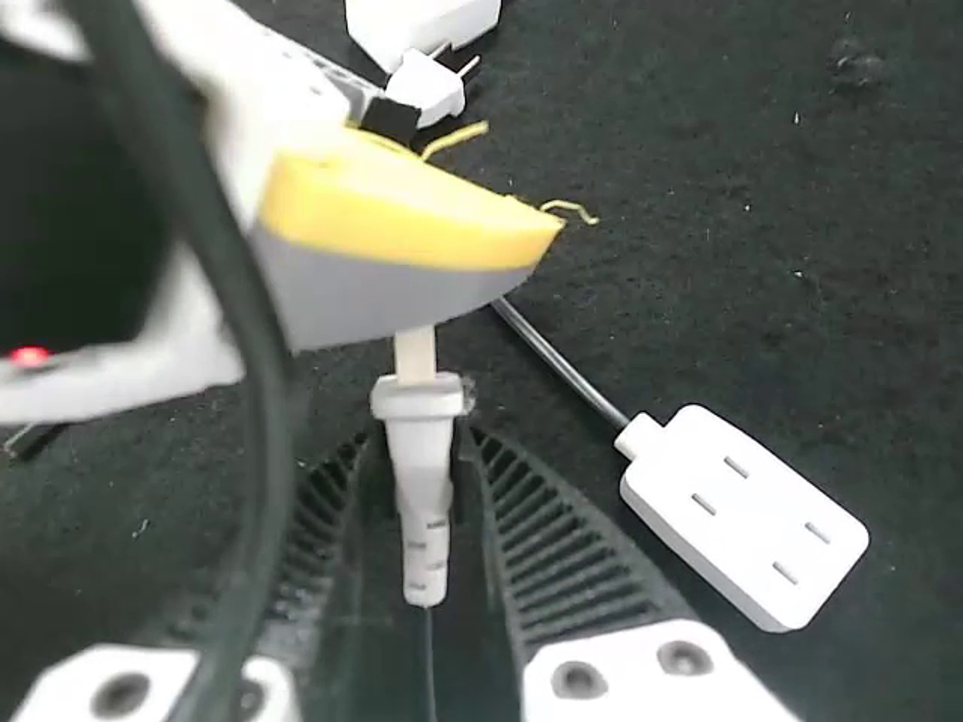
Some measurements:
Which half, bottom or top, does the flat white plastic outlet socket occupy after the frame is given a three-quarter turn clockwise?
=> Top.
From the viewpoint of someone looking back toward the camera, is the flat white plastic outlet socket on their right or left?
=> Left.
